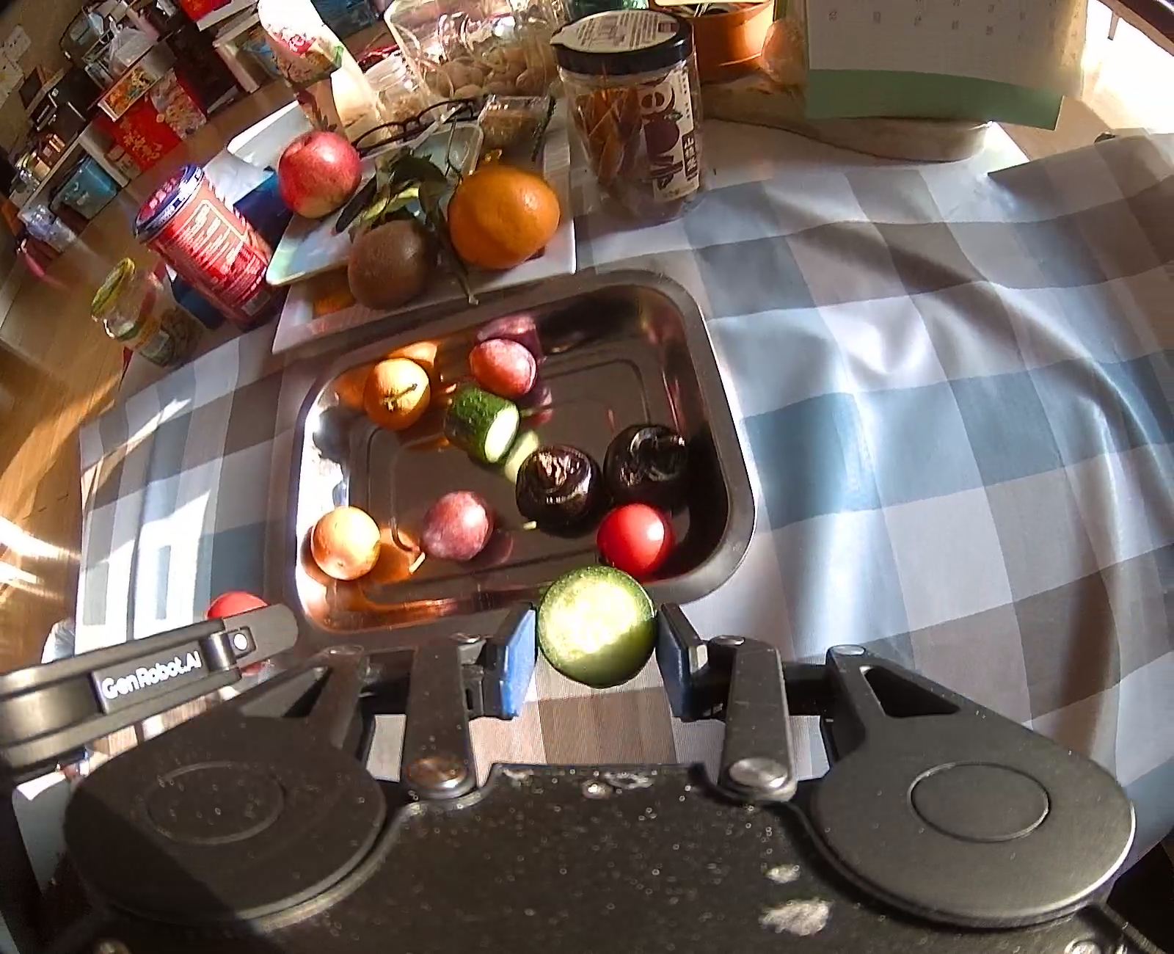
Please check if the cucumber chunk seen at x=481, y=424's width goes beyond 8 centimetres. no
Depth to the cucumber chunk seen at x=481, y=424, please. 27.8 centimetres
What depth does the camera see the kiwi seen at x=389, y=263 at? 30.1 centimetres
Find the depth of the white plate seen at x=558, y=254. 32.5 centimetres
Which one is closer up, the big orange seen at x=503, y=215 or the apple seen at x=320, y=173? the big orange
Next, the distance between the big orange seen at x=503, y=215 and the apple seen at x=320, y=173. 21.1 centimetres
